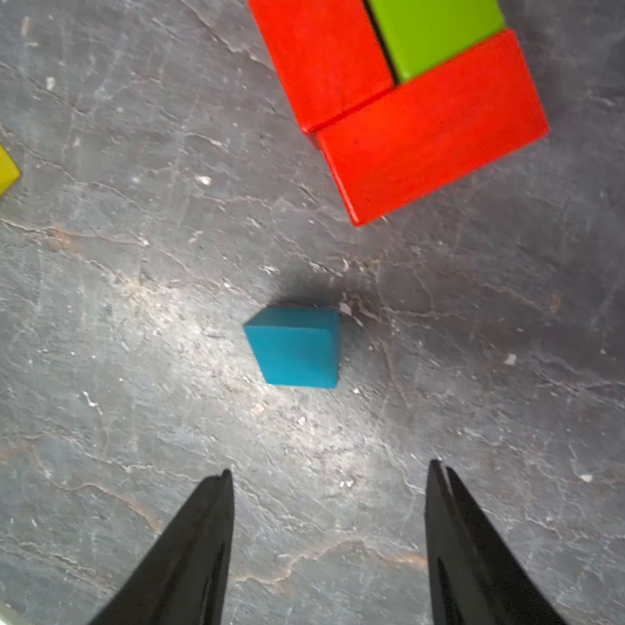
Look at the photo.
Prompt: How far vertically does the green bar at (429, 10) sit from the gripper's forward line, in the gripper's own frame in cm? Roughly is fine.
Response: Up 10 cm

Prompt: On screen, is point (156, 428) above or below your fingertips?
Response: Above

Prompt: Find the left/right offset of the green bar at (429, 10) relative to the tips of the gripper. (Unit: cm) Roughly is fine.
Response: Right 3 cm

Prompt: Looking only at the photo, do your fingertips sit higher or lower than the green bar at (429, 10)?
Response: Lower

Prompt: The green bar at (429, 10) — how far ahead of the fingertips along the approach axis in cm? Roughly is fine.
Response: 7 cm

